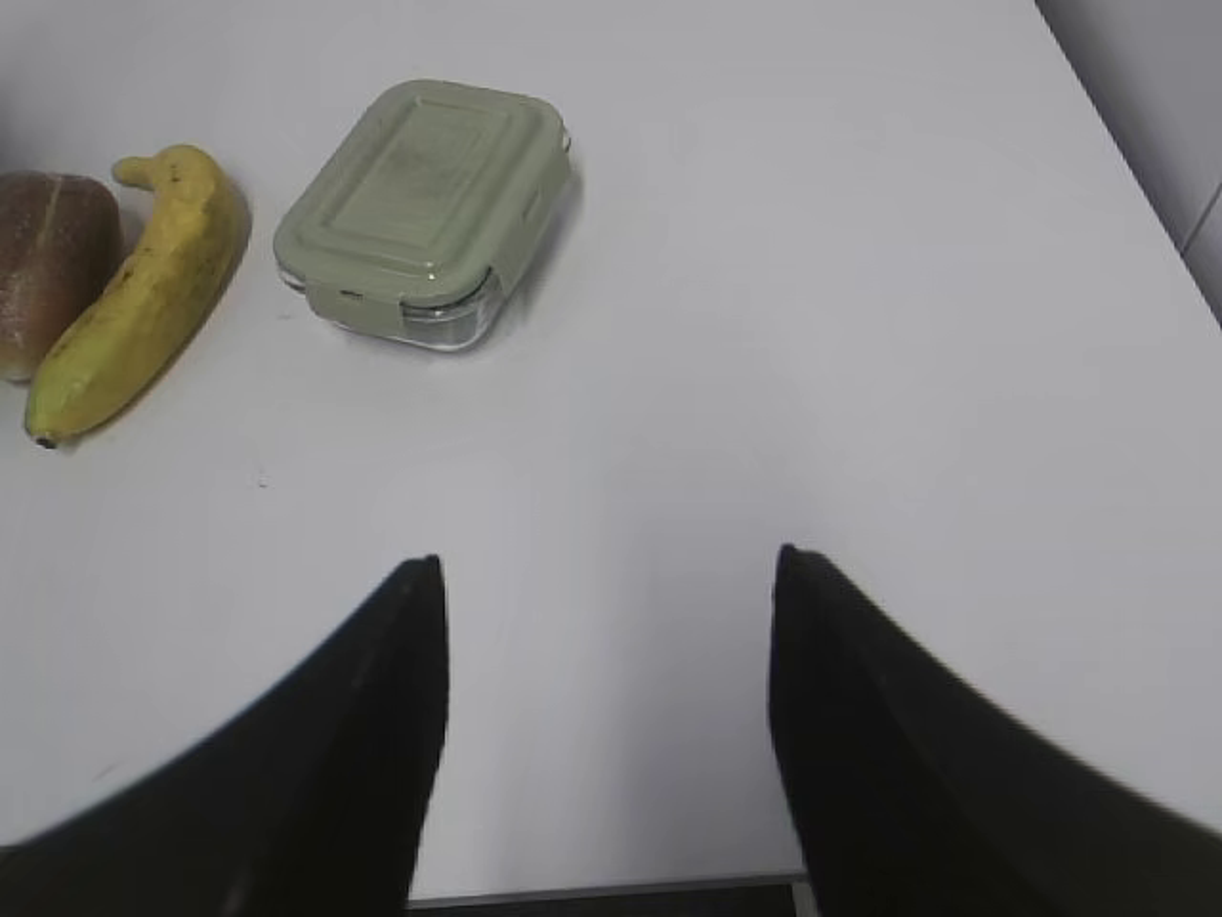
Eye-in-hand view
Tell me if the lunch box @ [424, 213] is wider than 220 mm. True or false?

False.

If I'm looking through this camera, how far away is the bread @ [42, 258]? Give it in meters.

0.423 m.

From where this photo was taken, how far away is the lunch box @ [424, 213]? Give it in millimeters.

413 mm.

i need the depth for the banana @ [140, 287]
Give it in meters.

0.428 m.

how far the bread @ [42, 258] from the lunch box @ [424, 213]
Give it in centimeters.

17.4 cm.

